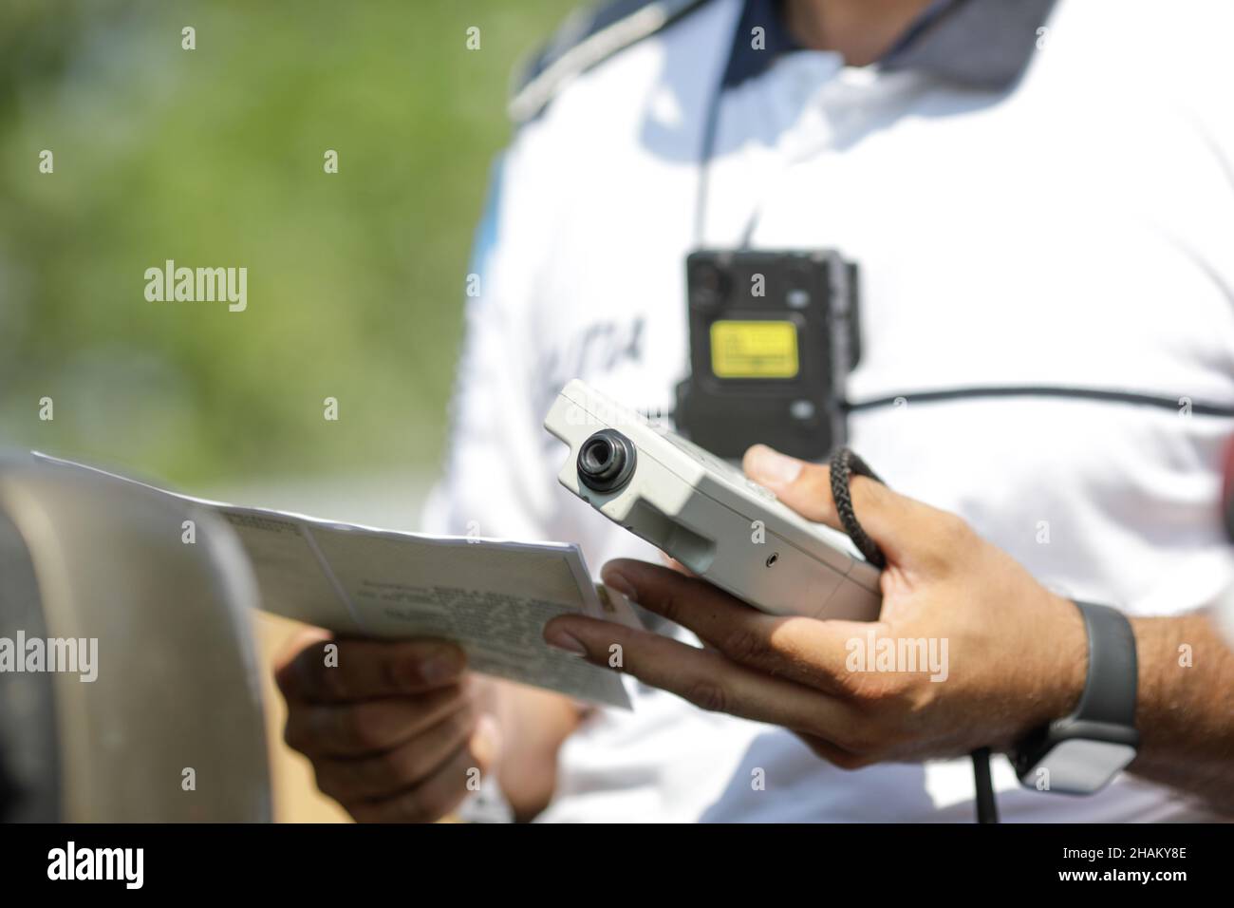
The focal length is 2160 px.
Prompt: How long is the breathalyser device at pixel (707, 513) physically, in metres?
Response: 0.121

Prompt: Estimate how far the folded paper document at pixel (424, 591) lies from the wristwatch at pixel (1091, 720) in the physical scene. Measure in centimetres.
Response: 24.1

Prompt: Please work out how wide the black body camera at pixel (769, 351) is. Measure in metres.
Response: 0.070

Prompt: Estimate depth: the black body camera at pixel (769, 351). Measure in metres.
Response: 0.911

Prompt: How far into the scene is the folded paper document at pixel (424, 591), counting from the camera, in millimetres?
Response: 759

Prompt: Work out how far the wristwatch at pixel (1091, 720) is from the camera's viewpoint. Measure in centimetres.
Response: 76.8

